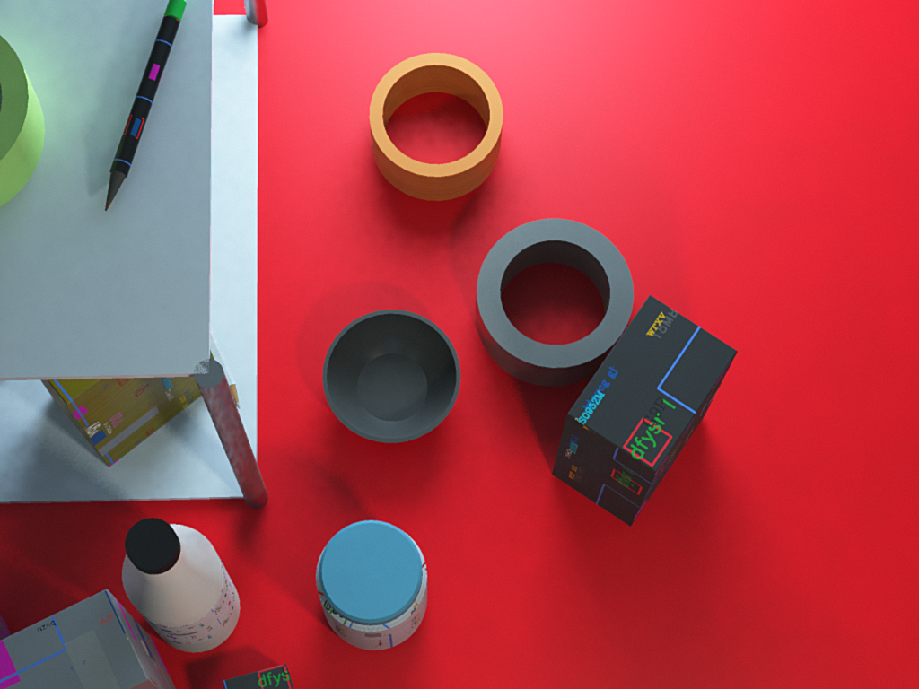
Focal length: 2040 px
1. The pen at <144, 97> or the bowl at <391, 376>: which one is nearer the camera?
the pen
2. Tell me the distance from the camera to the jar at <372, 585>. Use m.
1.28 metres
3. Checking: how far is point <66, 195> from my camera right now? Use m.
1.13 metres
